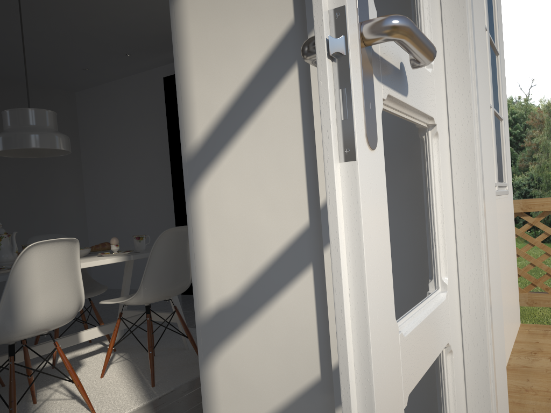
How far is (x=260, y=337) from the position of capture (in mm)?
1462

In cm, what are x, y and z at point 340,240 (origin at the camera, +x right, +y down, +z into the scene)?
(8, 2, 58)

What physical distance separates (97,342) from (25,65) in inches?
74.4

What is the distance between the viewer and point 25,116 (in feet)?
7.97

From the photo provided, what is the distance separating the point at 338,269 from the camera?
0.58 meters

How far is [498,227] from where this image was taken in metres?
2.94

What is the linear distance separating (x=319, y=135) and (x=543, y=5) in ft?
30.9

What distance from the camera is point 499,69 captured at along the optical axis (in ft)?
11.2

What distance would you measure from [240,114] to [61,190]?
17.1ft

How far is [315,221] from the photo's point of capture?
1337 mm

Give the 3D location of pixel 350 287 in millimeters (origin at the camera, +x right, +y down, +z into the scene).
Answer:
(92, 78, 590)

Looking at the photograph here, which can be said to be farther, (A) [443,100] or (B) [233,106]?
(B) [233,106]

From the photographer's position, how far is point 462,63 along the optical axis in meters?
1.01

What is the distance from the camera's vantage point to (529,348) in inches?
128

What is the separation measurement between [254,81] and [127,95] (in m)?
4.78

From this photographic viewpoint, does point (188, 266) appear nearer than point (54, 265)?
No

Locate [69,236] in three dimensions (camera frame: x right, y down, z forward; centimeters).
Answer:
(-261, 14, 605)

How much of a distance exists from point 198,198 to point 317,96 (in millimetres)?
526

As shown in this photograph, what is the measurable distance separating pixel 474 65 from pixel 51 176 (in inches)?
229

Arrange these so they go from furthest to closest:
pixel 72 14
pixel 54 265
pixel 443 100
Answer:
pixel 72 14, pixel 54 265, pixel 443 100

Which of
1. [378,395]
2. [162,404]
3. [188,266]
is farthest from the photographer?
[188,266]

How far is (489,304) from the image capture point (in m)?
1.05

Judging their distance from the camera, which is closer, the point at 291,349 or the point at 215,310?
the point at 291,349
